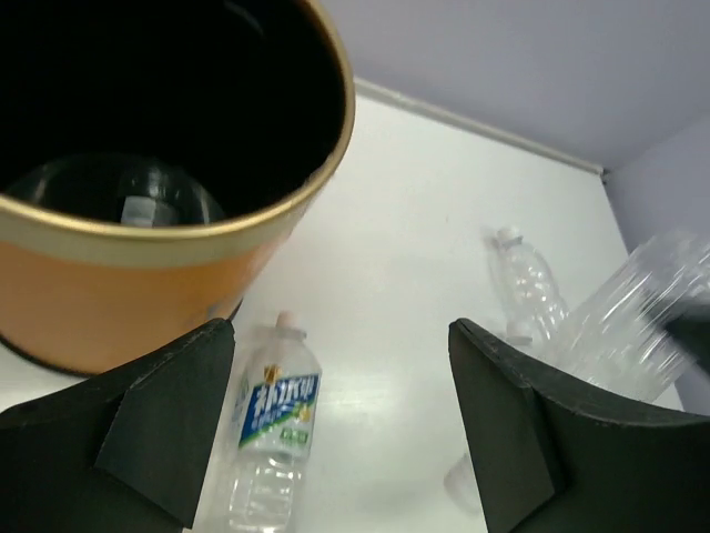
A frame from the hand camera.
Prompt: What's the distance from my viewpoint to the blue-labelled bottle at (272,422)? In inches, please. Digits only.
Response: 13.8

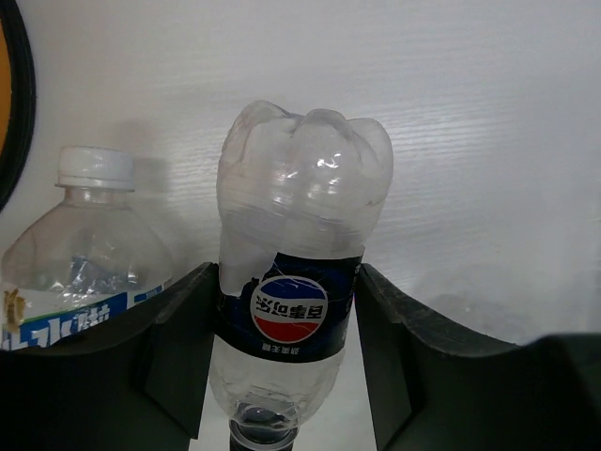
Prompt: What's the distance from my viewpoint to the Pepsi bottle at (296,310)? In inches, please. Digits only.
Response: 4.9

